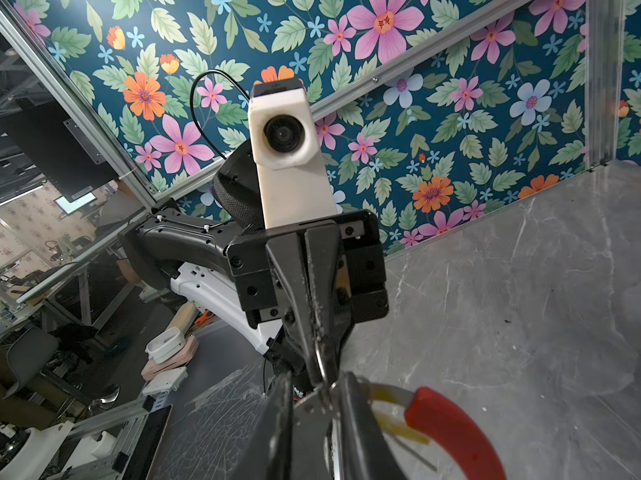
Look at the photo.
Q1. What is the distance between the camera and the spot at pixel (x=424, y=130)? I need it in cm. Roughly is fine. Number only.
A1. 64

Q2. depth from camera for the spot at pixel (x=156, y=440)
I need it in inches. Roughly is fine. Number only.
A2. 24

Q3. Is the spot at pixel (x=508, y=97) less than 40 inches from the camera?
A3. yes

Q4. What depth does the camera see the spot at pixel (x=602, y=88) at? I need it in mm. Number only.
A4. 580

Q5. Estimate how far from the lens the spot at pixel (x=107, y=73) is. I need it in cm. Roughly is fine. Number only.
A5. 54

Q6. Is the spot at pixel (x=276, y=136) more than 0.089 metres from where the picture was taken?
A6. yes

